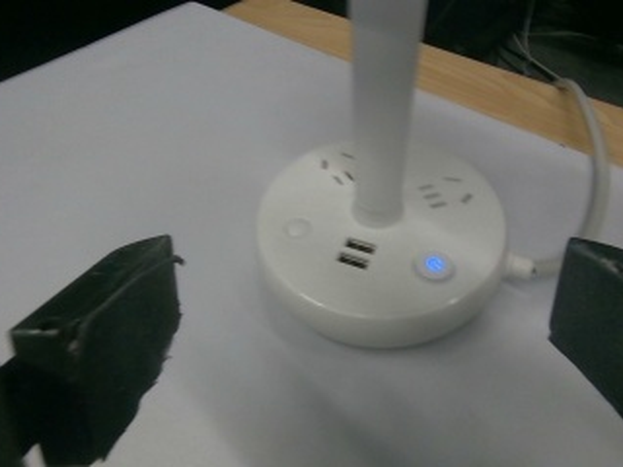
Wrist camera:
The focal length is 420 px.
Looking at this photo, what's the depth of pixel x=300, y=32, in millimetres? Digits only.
420
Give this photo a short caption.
Gripper approaching a tabletop device
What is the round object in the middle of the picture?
It is a white round base with power sockets, USB ports and an upright post.
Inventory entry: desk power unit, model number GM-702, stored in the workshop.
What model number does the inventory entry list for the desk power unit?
GM-702
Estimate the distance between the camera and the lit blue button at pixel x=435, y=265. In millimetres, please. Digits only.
173
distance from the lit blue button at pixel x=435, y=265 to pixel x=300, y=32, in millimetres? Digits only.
332
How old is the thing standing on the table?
Can't tell from the photo.
